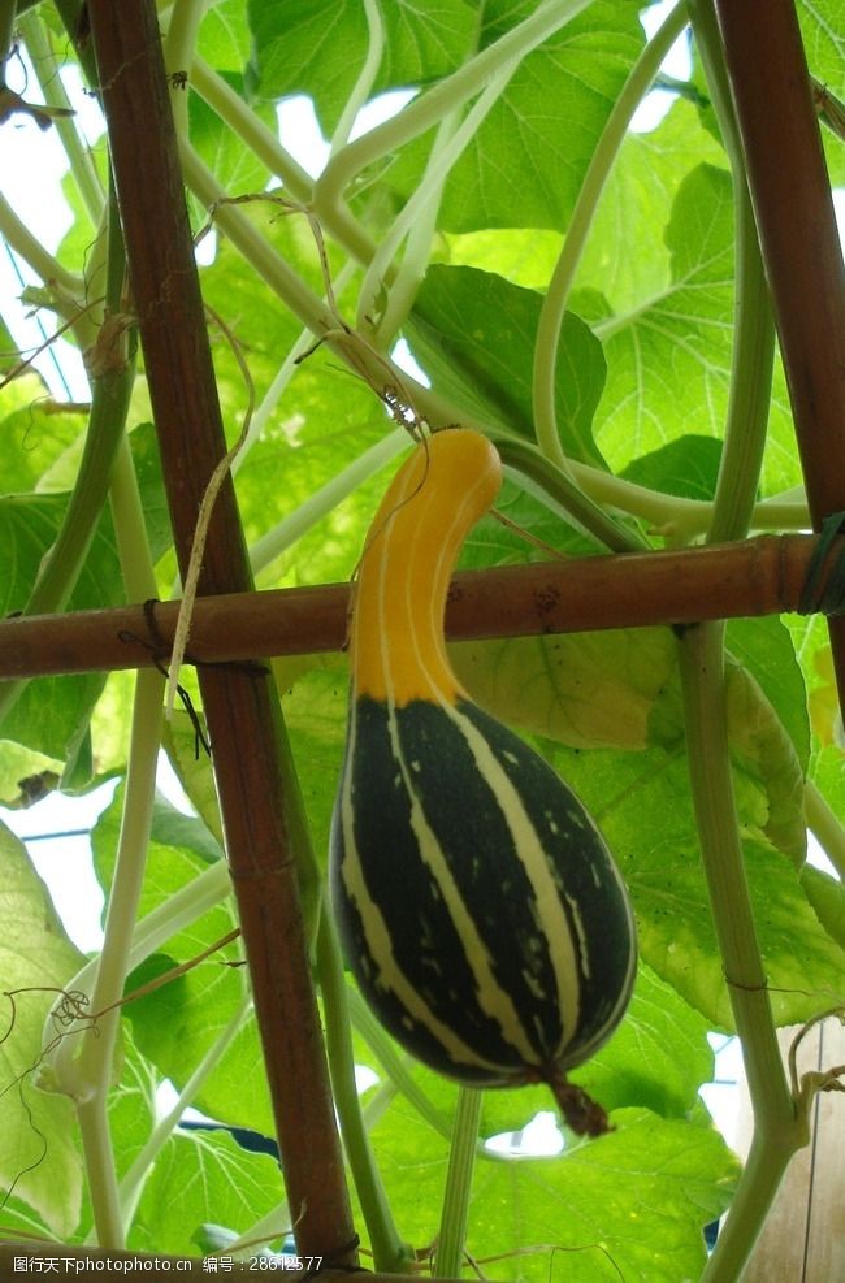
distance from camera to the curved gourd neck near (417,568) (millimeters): 465
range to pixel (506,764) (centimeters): 43.1
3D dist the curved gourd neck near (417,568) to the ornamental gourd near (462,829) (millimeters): 75
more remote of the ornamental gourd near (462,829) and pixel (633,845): pixel (633,845)
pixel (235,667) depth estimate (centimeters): 49.2
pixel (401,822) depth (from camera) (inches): 16.6
